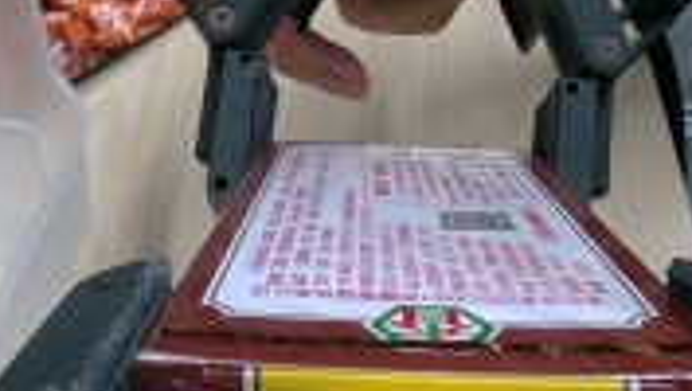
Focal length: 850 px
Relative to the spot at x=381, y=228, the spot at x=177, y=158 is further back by 20.9 centimetres.
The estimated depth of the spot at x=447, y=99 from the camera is 37.9 centimetres.
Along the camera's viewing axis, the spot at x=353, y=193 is 16.0 centimetres out.
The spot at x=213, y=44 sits 18.6 centimetres from the camera.
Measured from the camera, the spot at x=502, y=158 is 18.8 centimetres away.
